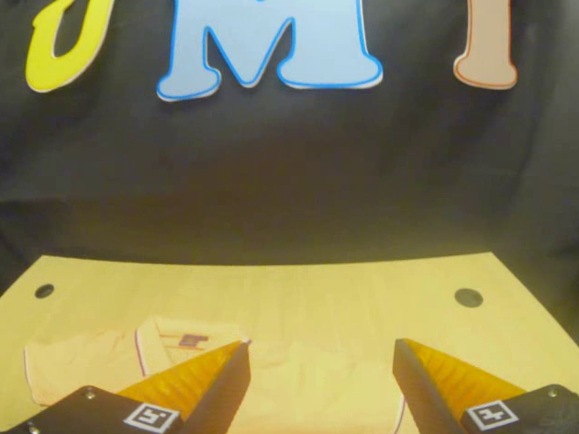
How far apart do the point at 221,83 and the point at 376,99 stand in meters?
0.254

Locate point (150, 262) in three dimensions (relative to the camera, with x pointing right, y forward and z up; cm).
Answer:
(-30.5, 58.8, -11.1)

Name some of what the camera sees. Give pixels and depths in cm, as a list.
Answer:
- worktop [302, 286]: 51.6 cm
- pale shirt [320, 396]: 29.8 cm

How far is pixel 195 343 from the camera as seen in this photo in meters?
0.381

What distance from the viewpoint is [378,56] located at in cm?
39.5

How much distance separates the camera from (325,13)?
361 mm

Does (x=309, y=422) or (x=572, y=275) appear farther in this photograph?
(x=572, y=275)

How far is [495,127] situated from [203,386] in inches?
23.78

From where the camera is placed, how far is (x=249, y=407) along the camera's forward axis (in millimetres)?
285

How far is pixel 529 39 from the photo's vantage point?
340 mm

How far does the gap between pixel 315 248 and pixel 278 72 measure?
1.190 ft

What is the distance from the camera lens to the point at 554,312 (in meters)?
0.415

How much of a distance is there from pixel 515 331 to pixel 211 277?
55.8cm

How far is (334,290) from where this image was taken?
0.500m

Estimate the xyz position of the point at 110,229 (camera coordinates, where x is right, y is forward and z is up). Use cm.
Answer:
(-39.4, 56.1, -3.0)

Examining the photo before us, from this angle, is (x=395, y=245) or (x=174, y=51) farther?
(x=395, y=245)

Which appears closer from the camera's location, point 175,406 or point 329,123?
point 175,406

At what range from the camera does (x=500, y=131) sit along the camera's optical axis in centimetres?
43.5
